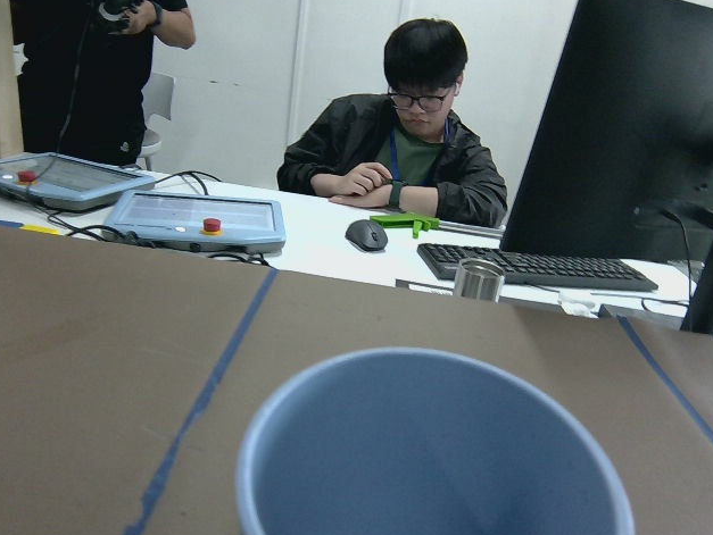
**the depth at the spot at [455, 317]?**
roughly 0.552 metres

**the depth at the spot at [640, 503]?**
roughly 0.343 metres

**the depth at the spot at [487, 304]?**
roughly 0.592 metres

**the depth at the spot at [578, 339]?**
roughly 0.548 metres

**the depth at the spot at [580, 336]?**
roughly 0.552 metres

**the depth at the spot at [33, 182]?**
roughly 0.958 metres

